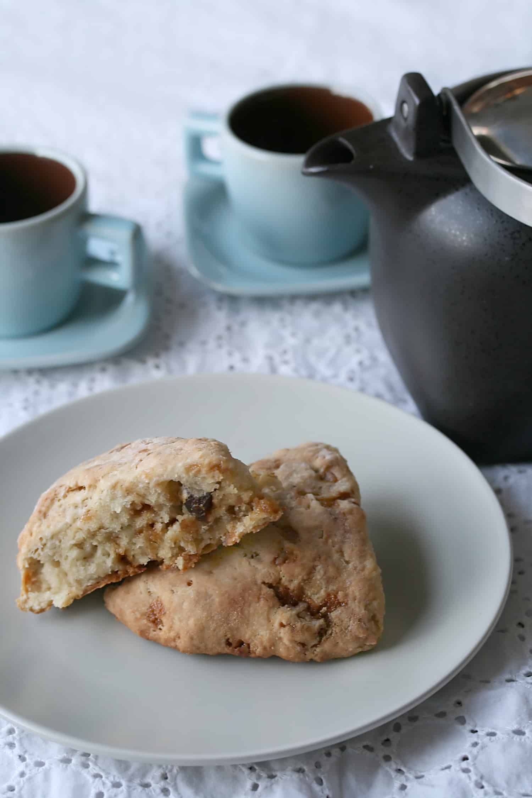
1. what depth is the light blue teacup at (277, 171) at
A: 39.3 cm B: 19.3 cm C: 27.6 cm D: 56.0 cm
D
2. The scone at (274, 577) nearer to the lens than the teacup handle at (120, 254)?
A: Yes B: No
A
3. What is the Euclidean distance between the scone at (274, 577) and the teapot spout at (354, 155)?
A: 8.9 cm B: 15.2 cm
B
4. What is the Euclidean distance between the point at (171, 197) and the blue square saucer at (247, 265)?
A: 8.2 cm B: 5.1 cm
A
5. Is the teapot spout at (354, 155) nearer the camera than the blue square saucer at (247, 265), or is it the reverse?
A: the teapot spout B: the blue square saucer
A
